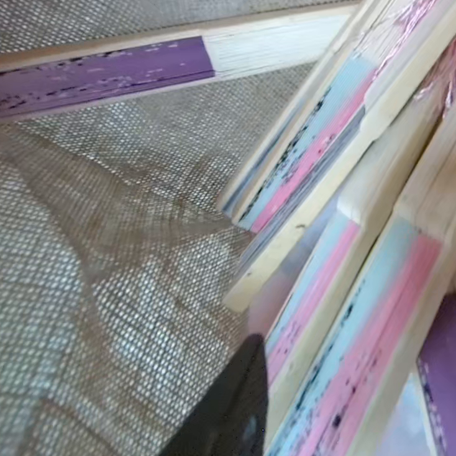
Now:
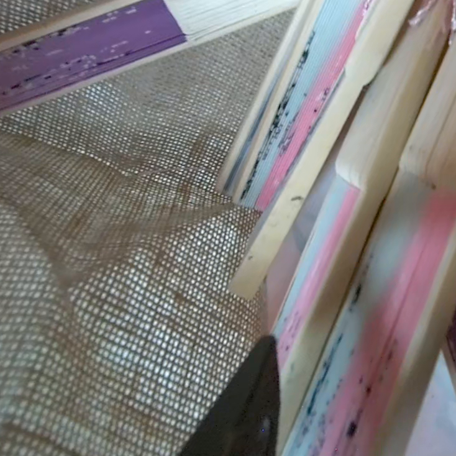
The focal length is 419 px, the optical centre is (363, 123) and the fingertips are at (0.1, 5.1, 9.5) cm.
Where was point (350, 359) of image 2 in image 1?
[339, 364]
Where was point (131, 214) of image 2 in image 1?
[136, 222]
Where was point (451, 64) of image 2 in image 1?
[443, 134]
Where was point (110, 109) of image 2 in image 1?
[128, 123]
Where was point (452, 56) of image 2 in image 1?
[444, 128]
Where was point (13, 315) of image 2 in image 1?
[47, 303]
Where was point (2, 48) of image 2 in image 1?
[49, 60]
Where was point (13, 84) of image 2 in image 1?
[49, 92]
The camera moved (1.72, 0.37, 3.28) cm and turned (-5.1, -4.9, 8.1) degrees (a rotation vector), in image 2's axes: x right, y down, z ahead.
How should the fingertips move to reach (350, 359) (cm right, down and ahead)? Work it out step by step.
In image 1: (339, 364)
Lens distortion: small
Corrected for the turn = (339, 364) rotated by (5.1, 4.9, -8.1) degrees = (405, 316)
Disparity in x = 405 − 350 = 55 px
Pixels from centre = 405 − 363 = 42 px
Depth = (focal length × move right − pixels from centre × move ahead) / disparity = (419 × 1.72 − 42 × 3.28) / 55 = (720.68 − 137.76) / 55 = 582.92 / 55 = 10.6 cm
Right of the camera ≈ -0.3 cm
Down from the camera ≈ 5.6 cm
From the fingertips = (right, down, depth) − fingertips = (-0.3, 5.6, 10.6) − (0.1, 5.1, 9.5) = (-0.4, 0.5, 1.1) cm
Would the fingertips close on that exact spot? maybe
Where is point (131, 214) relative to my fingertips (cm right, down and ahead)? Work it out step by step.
In image 1: (136, 222)
Lens distortion: small
Corrected for the turn = (136, 222) rotated by (5.1, 4.9, -8.1) degrees = (197, 207)
Disparity in x = 197 − 131 = 66 px
Pixels from centre = 197 − 363 = -166 px
Depth = (focal length × move right − pixels from centre × move ahead) / disparity = (419 × 1.72 − (-166) × 3.28) / 66 = (720.68 − (-544.48)) / 66 = 1265.16 / 66 = 19.2 cm
Right of the camera ≈ -10.8 cm
Down from the camera ≈ 3.9 cm
From the fingertips = (right, down, depth) − fingertips = (-10.8, 3.9, 19.2) − (0.1, 5.1, 9.5) = (-10.9, -1.2, 9.7) cm
Would the fingertips close on that exact spot? no
